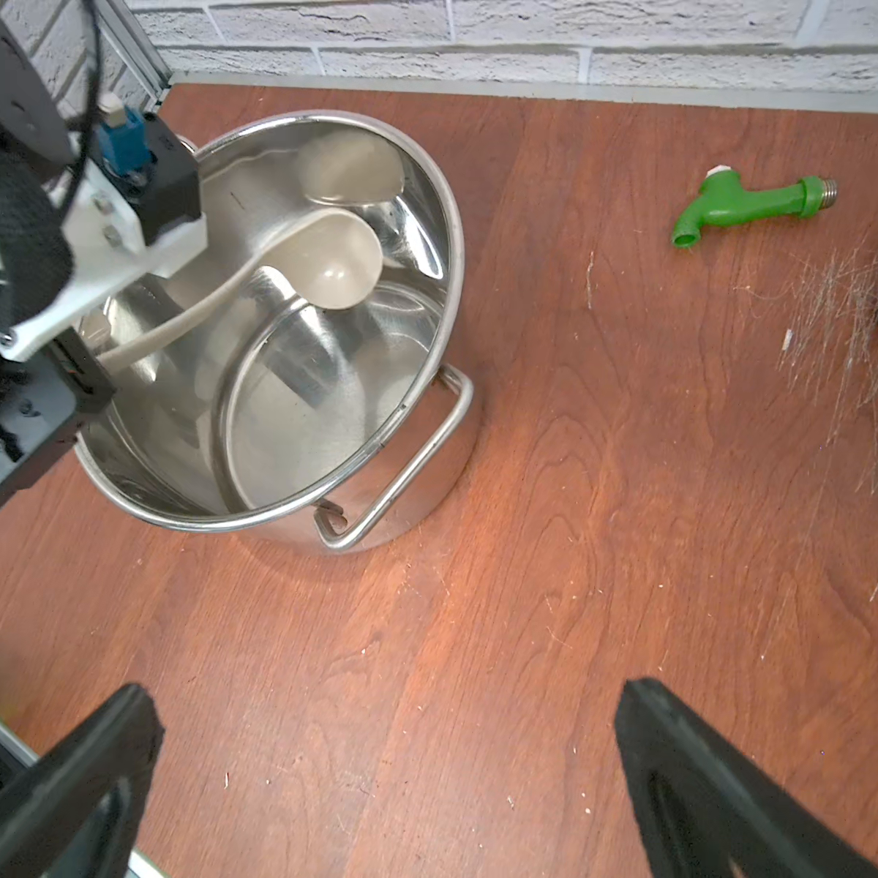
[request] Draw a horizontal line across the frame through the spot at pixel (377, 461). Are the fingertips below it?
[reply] Yes
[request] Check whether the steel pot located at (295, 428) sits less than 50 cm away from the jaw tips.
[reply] Yes
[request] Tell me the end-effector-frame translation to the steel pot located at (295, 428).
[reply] Left: 9.1 cm, down: 10.8 cm and forward: 33.6 cm
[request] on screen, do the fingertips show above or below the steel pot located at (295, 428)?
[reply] Below
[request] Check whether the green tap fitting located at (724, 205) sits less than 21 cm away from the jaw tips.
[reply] No
